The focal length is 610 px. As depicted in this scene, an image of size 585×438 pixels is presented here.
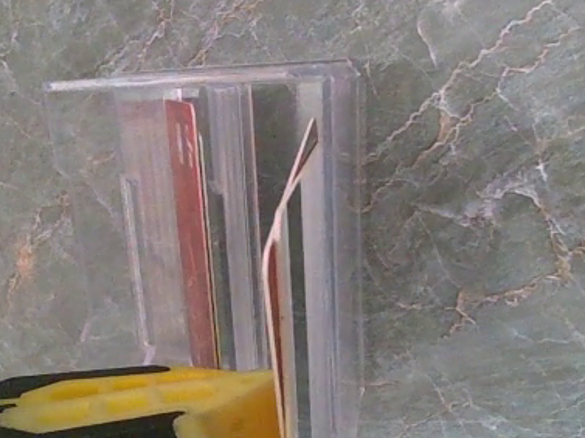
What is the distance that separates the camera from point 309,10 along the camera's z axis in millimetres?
179

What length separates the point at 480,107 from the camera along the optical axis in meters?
0.162

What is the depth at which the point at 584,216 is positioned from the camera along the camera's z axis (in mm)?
155

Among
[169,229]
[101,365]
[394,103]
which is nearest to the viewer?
[394,103]

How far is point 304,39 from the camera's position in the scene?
0.181 metres

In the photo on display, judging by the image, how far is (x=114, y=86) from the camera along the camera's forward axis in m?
0.221

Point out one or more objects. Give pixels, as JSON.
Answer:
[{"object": "clear slotted rack", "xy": [335, 202]}]

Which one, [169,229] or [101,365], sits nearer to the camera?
[169,229]

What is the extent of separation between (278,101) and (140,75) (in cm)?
5.7

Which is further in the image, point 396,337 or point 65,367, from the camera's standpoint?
point 65,367

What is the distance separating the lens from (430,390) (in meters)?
0.186

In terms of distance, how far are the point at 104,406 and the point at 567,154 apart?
124 millimetres

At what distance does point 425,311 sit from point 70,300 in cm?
15.7

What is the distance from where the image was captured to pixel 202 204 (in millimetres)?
205

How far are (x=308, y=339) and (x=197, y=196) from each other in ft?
0.199

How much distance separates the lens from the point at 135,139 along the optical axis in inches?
8.62

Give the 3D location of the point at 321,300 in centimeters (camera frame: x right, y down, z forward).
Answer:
(0.9, 2.6, 18.9)

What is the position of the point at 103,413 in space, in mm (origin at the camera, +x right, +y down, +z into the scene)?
(-36, 37, 111)
